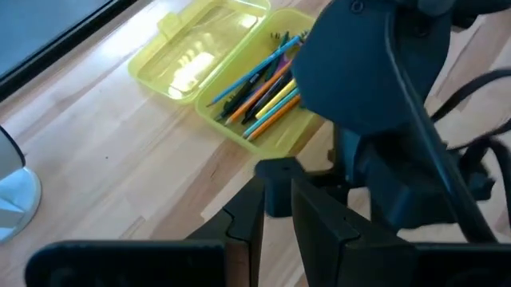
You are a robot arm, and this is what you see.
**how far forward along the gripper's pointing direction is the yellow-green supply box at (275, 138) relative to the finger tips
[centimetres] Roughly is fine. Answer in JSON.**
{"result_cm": 23}

